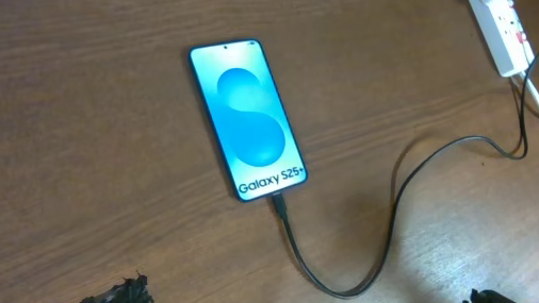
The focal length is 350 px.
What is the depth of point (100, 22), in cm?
31.3
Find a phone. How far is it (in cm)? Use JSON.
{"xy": [256, 139], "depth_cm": 34.3}
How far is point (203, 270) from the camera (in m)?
0.311
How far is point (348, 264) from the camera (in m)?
0.367
